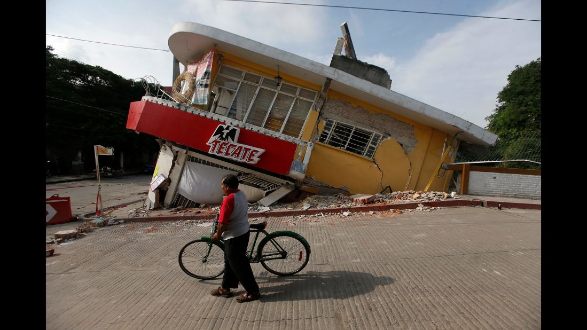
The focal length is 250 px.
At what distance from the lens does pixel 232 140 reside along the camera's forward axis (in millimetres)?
7859

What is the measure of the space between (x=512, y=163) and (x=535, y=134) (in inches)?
63.6

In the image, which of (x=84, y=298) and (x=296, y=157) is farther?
(x=296, y=157)

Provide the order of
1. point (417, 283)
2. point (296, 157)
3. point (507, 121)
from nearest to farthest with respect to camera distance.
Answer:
point (417, 283) → point (296, 157) → point (507, 121)

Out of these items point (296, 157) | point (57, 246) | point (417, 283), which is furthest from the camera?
point (296, 157)

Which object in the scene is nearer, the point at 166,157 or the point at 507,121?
the point at 166,157

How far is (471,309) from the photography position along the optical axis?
2.59 meters

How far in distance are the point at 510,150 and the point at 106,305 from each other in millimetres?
11052

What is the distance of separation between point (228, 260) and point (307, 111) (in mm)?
7093

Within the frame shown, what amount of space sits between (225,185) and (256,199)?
5706 millimetres

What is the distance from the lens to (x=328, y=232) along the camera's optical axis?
18.1ft

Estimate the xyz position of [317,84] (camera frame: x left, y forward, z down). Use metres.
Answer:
(-0.86, 9.09, -2.89)

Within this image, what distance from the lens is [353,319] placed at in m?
2.52

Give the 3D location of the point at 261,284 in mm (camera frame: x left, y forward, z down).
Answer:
(411, 3303, 1559)

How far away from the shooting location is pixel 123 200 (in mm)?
12734

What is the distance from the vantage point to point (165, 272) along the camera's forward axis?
3.86 meters

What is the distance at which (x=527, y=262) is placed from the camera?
3594 mm

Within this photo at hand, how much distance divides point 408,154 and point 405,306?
296 inches

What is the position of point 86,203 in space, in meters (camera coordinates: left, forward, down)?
(9.46, 11.55, 1.77)

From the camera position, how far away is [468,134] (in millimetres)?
8703

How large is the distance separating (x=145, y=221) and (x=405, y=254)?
22.9 ft

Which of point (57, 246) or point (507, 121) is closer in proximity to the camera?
point (57, 246)

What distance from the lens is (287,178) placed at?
862 centimetres
